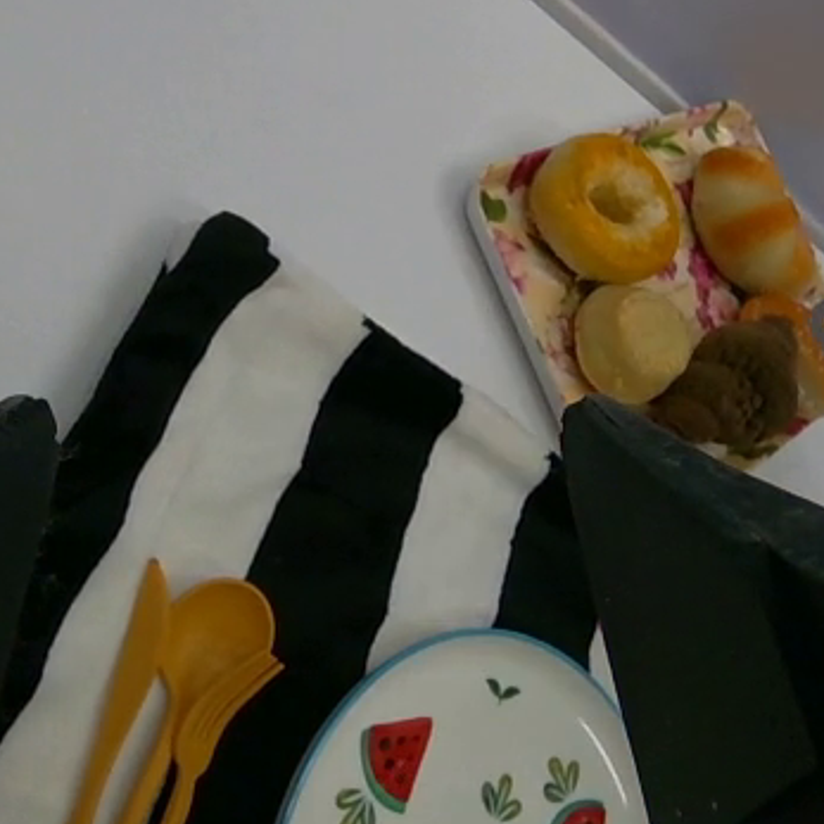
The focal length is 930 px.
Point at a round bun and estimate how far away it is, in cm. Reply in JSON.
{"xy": [604, 205], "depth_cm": 51.2}
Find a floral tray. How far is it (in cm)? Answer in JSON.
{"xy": [540, 288], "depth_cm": 49.1}
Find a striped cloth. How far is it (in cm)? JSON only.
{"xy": [260, 440], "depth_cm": 37.6}
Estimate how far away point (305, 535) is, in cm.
37.3
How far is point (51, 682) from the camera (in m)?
0.304
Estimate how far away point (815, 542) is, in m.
0.085
